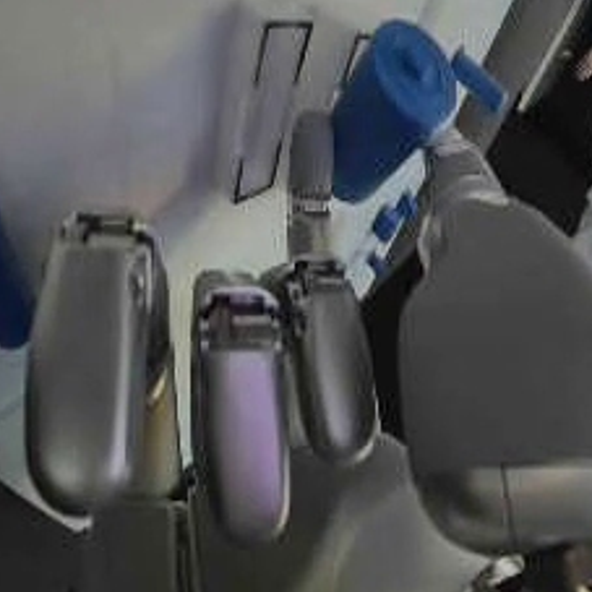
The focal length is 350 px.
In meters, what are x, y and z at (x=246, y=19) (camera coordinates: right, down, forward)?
(-0.017, -0.065, 0.092)

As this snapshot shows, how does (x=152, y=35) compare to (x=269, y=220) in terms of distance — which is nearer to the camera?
(x=152, y=35)

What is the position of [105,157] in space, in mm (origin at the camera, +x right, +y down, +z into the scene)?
(-55, -29, 90)

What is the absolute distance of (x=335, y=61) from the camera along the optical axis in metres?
0.106

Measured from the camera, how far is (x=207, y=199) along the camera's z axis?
13.2cm

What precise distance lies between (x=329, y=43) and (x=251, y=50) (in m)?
0.027

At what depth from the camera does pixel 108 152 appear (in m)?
0.089

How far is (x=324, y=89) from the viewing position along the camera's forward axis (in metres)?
0.114

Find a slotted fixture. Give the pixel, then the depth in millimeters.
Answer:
[269,97], 103 millimeters

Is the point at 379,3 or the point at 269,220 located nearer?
the point at 379,3

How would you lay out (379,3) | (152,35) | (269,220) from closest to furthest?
(152,35)
(379,3)
(269,220)

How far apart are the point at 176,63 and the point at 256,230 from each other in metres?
0.089

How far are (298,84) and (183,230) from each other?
62 millimetres

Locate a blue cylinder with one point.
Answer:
(389, 110)

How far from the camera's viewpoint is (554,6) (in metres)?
0.334

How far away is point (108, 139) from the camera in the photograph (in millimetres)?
87

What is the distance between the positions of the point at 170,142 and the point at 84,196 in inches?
1.15

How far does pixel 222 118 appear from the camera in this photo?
11.1 cm

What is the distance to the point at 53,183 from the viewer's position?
3.25 inches
